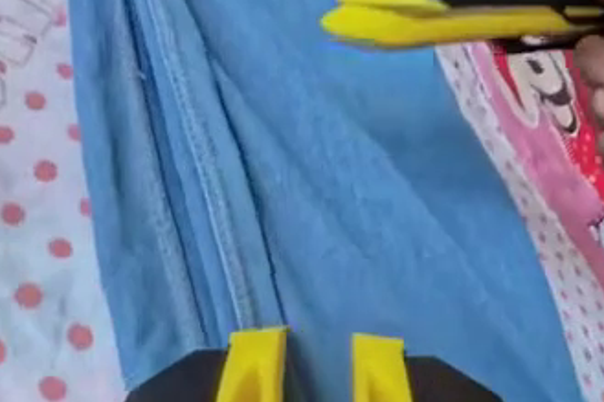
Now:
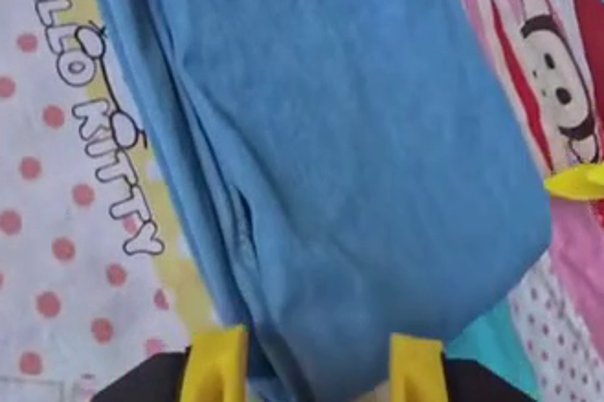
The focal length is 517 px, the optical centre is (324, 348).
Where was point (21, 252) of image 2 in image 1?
out of view
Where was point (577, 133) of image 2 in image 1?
[551, 96]
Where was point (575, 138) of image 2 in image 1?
[549, 98]
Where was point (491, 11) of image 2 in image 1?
out of view
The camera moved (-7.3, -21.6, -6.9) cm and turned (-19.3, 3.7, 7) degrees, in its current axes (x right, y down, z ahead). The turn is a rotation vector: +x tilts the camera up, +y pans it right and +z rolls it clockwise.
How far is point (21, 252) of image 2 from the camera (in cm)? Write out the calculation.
Match in image 1: out of view, so can't triangulate
Depth by eye ≈ 14.0 cm
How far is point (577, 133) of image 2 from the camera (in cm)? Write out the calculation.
Match in image 1: (551, 96)
Lens distortion: too large to triangulate
Depth by eye ≈ 42.3 cm
